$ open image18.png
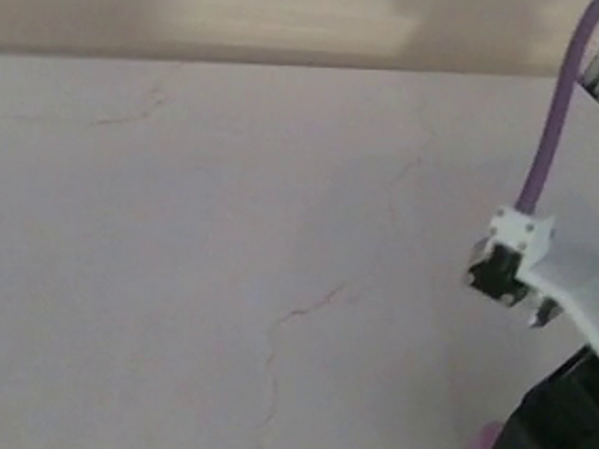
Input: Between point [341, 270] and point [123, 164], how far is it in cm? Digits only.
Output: 14.2
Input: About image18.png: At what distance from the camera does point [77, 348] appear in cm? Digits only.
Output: 37.6
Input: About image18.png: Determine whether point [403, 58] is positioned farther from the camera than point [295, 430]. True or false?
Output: True
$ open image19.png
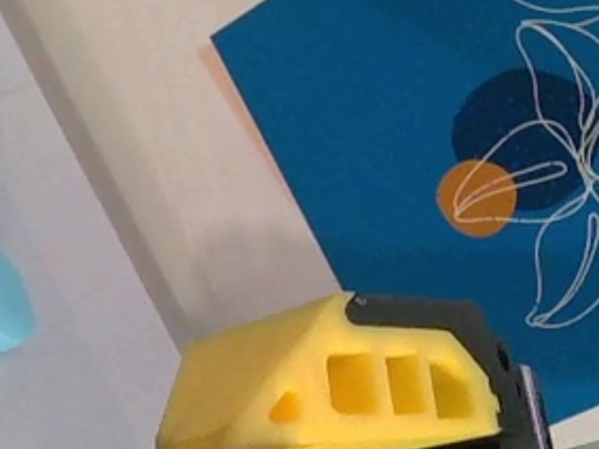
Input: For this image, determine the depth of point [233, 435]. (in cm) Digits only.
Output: 11.8
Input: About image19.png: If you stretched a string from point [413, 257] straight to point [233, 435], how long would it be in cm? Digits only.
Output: 58.0
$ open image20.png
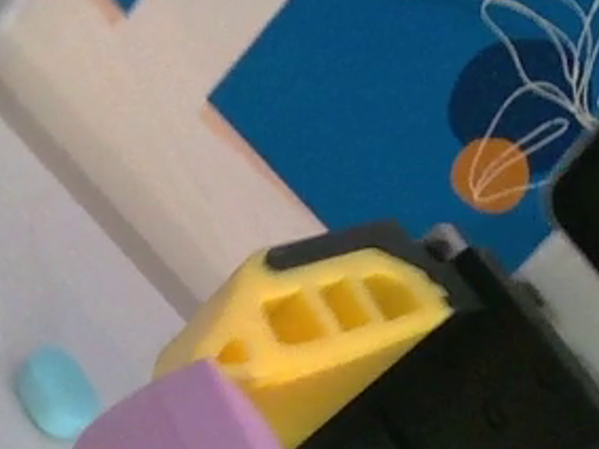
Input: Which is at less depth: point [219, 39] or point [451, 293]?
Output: point [451, 293]
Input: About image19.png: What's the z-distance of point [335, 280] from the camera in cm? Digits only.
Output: 70.8
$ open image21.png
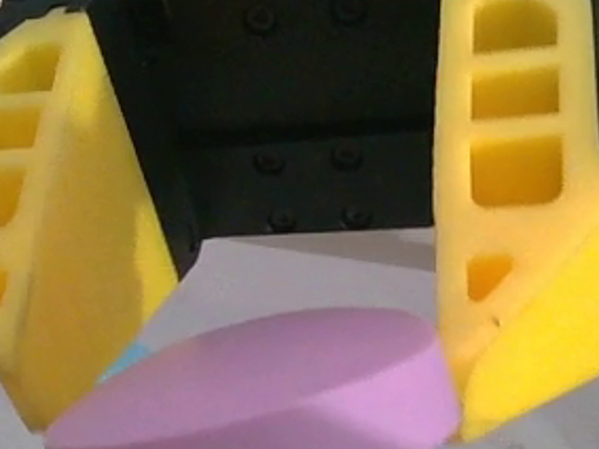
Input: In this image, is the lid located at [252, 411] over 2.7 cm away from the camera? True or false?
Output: True
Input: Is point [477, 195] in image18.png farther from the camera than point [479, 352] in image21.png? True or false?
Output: True
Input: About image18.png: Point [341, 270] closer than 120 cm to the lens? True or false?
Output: True
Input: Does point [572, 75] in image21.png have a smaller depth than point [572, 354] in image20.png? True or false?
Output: True
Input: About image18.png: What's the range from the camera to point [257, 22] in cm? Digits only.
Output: 63.8
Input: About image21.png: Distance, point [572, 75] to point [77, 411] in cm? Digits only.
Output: 7.1
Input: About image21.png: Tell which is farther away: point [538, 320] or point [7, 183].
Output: point [7, 183]
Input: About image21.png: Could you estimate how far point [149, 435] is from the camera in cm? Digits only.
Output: 6.2
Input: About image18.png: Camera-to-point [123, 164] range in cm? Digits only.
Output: 48.6
